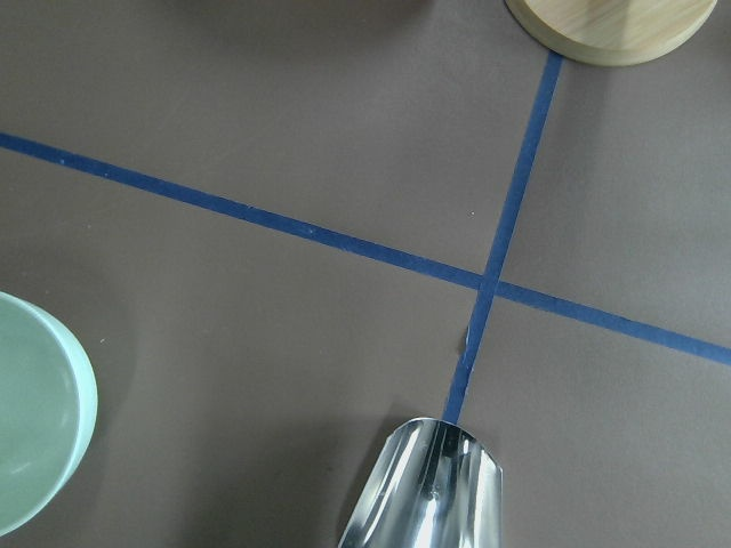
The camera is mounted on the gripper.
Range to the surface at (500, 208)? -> The surface at (500, 208) sits about 33.9 cm away.
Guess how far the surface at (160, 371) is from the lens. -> I'd estimate 33.6 cm.
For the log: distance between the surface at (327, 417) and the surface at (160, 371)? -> ~11.0 cm
